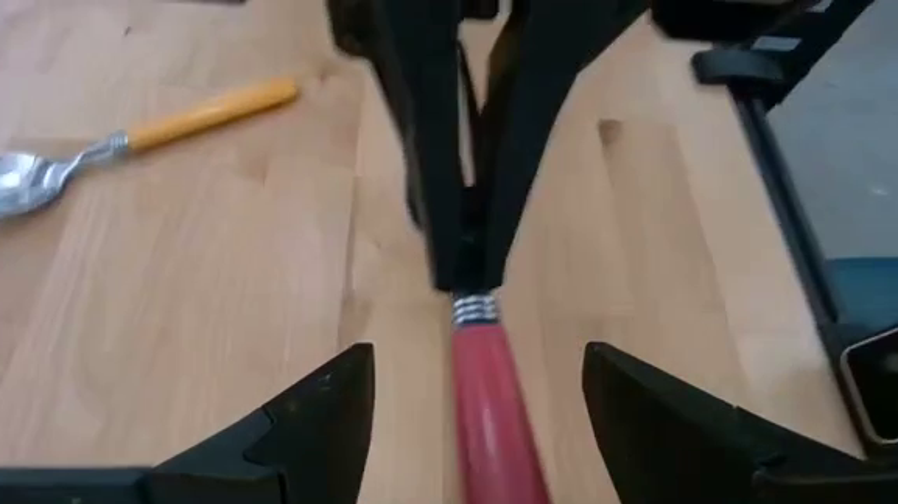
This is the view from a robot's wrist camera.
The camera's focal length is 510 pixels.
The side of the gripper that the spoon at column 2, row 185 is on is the left.
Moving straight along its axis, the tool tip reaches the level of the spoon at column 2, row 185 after 150 mm.
